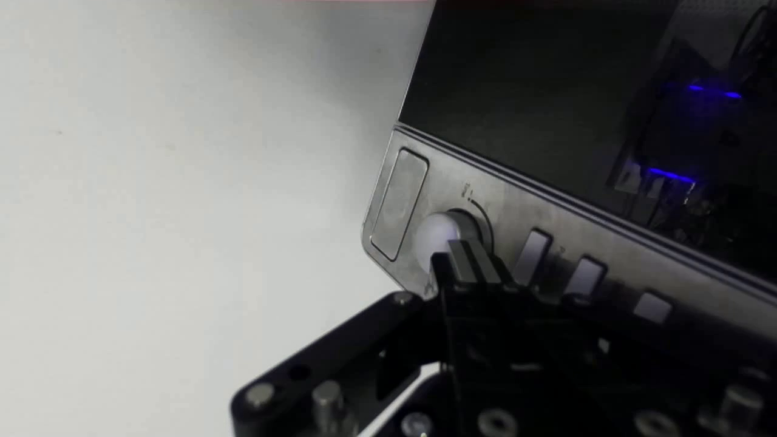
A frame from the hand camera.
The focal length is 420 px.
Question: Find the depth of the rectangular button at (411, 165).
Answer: 8.8 inches.

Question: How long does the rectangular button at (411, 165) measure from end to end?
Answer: 2.3 inches.

